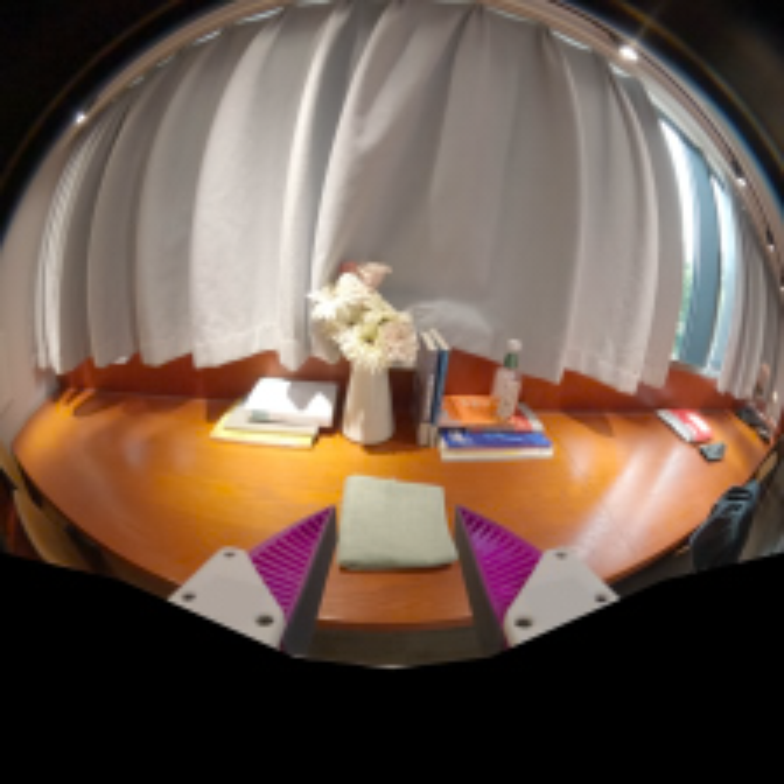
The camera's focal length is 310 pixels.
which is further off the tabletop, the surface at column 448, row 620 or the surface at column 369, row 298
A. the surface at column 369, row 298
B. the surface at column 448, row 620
A

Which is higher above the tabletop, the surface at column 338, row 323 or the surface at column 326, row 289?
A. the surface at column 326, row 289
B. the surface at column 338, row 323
A

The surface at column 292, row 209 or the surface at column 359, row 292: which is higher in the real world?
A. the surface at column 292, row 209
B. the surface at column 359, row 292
A

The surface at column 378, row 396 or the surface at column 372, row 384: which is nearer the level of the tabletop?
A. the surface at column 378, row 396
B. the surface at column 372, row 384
A

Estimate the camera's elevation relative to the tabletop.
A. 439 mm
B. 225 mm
A

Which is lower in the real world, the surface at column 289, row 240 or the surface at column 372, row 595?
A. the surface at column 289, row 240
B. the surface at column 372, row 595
B

